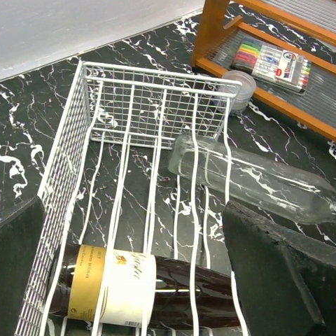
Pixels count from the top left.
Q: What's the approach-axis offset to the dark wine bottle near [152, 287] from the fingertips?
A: 0.7 in
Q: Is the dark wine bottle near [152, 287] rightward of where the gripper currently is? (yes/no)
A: yes
